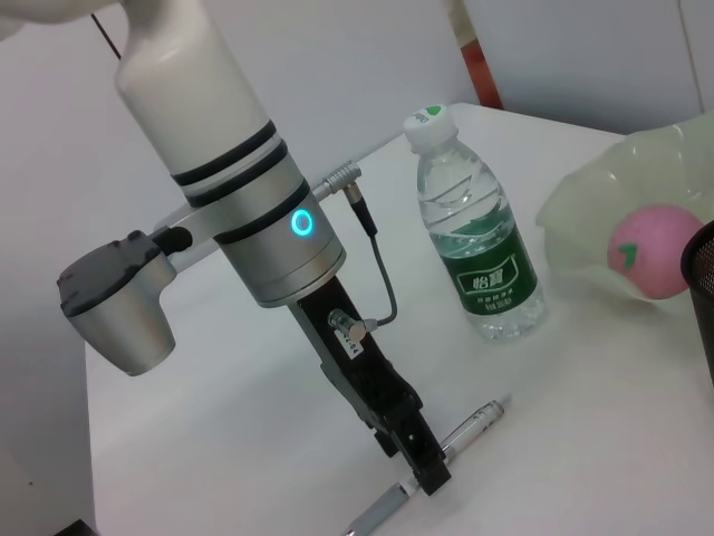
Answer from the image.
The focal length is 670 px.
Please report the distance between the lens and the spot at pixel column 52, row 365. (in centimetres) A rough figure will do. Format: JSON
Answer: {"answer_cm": 89}
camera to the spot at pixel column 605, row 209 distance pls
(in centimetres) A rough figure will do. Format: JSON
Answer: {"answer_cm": 54}
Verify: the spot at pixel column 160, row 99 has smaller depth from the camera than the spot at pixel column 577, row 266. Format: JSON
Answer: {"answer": true}
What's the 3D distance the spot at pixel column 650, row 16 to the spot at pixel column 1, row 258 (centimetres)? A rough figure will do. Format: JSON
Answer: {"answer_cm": 75}
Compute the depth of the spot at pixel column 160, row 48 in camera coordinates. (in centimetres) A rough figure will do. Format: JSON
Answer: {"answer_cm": 29}
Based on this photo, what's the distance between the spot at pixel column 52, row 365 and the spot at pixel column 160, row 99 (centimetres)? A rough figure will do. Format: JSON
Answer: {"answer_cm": 70}
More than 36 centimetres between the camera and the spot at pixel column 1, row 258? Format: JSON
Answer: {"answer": true}
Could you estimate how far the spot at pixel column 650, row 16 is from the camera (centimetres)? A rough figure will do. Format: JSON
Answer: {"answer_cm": 60}
